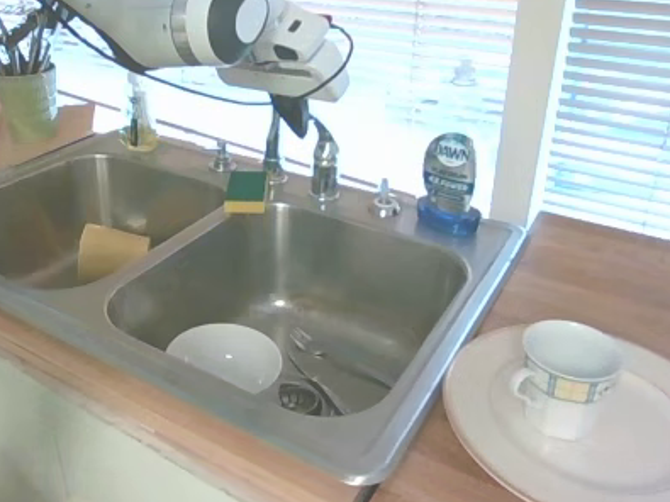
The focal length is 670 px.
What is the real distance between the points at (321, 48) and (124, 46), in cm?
23.6
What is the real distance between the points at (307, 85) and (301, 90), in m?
0.018
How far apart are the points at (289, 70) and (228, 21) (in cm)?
17.3
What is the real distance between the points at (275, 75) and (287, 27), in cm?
8.0
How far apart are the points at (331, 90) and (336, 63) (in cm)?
3.3
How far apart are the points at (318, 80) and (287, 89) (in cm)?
6.3
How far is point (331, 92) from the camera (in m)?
0.824
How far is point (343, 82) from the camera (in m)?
0.833
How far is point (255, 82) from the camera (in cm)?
90.6
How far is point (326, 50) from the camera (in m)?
0.810
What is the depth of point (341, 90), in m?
0.834
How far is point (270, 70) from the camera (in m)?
0.870
